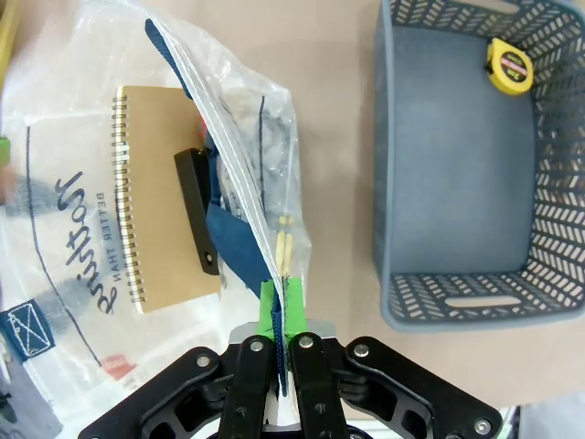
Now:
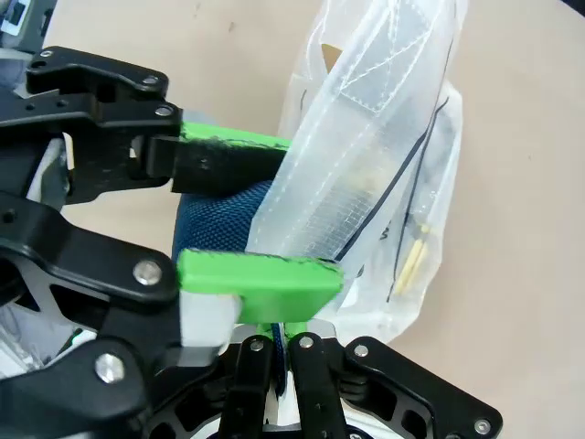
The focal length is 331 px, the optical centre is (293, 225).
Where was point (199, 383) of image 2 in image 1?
on the gripper
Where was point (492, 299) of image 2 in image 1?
hidden
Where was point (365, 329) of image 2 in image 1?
hidden
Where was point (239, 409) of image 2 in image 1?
on the gripper
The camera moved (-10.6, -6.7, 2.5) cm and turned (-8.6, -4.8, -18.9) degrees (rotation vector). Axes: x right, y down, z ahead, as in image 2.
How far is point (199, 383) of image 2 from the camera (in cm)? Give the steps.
In image 1: it moves with the camera, so can't triangulate
Estimated depth ≈ 8.9 cm
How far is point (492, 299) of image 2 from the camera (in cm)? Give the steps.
In image 1: hidden, so can't triangulate
Estimated depth ≈ 32.9 cm
